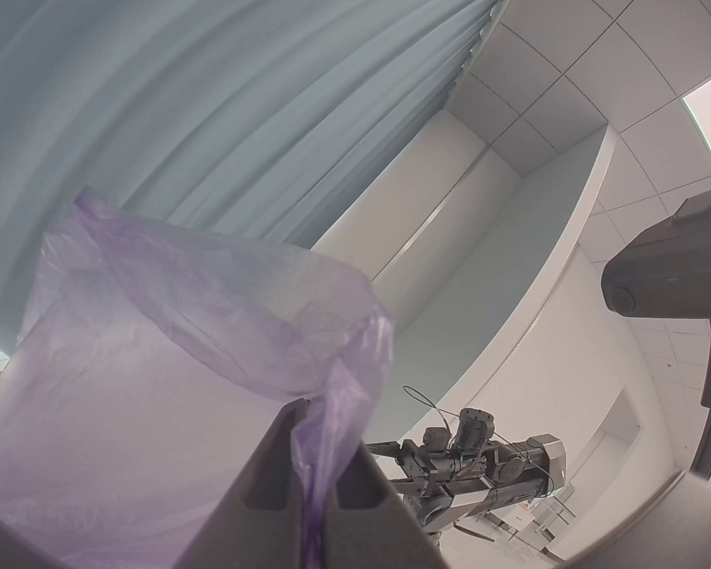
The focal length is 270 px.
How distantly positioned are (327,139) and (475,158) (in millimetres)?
2063

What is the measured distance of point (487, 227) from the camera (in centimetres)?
250.1

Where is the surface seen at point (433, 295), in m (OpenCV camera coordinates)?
(0.716, 0.104, 2.467)

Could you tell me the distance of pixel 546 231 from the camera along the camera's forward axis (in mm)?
1467

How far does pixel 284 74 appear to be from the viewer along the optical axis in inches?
20.44

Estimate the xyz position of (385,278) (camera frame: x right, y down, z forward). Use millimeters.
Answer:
(265, -53, 2400)

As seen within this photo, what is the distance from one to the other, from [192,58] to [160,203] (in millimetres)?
337

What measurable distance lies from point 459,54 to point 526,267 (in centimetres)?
150.5

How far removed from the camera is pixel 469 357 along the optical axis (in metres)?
1.324

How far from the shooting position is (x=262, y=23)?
1.137 feet

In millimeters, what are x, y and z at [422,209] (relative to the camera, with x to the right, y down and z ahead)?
(627, -676, 2411)

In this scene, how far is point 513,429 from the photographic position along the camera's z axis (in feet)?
7.982

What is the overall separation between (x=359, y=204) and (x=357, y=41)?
1.705 metres

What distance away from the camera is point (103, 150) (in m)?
0.296

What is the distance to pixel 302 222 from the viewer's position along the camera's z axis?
1571mm

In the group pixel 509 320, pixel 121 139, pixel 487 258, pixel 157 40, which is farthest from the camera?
pixel 487 258

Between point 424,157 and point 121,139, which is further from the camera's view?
point 424,157

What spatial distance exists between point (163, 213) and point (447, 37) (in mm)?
1622

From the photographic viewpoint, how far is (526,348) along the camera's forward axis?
2.383 meters

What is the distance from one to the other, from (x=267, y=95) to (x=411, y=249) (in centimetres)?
201.9

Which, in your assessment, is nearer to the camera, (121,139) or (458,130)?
(121,139)

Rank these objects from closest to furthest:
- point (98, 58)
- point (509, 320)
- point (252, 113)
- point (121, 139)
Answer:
point (98, 58), point (121, 139), point (252, 113), point (509, 320)

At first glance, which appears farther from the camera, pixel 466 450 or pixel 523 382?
pixel 523 382
